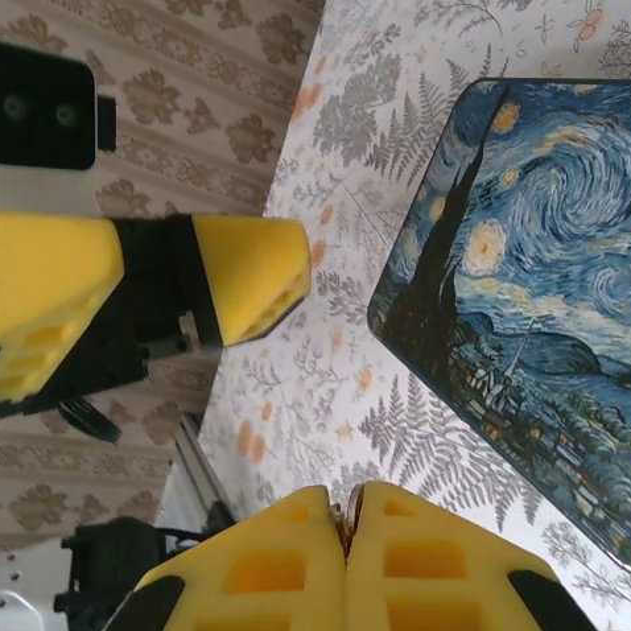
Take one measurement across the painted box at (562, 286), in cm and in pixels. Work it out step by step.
Real size: about 14.9 cm
Edge pixels: (562, 82), (562, 511)
Size in pixels = 511 - 82 = 429 px
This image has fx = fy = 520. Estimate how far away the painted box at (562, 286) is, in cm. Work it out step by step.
Distance = focal length * real size / size in pixels = 520 * 14.9 / 429 = 18.1 cm
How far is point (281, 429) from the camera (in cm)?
48.1
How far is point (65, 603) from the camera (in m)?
0.37
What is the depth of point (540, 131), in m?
0.19
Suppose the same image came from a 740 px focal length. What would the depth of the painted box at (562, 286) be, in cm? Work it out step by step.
Distance = focal length * real size / size in pixels = 740 * 14.9 / 429 = 25.7 cm
